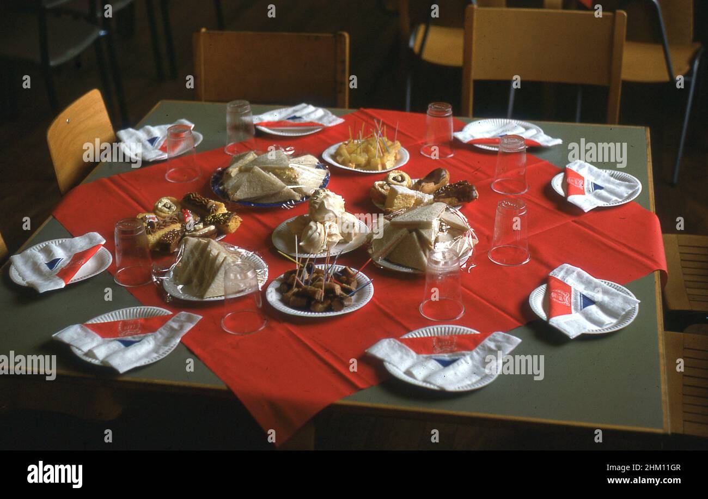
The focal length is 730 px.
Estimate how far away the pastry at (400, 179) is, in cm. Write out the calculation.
Endpoints: (385, 178), (413, 182)
Actual span ≈ 7.2 cm
Span in the image = sqrt((413 - 385)^2 + (182 - 178)^2) = 28 px
Depth = focal length * actual span / span in the image = 730 * 7.2 / 28 = 187.7 cm
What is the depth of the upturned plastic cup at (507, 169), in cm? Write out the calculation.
Endpoints: (509, 135), (509, 195)
Actual span ≈ 15.9 cm
Span in the image = 195 - 135 = 60 px
Depth = focal length * actual span / span in the image = 730 * 15.9 / 60 = 193.4 cm
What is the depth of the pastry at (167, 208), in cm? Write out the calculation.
Endpoints: (153, 207), (179, 207)
Actual span ≈ 6.4 cm
Span in the image = 179 - 153 = 26 px
Depth = focal length * actual span / span in the image = 730 * 6.4 / 26 = 179.7 cm
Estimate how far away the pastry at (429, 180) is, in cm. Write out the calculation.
Endpoints: (415, 190), (446, 169)
Actual span ≈ 9.6 cm
Span in the image = sqrt((446 - 415)^2 + (190 - 169)^2) = 37 px
Depth = focal length * actual span / span in the image = 730 * 9.6 / 37 = 189.4 cm
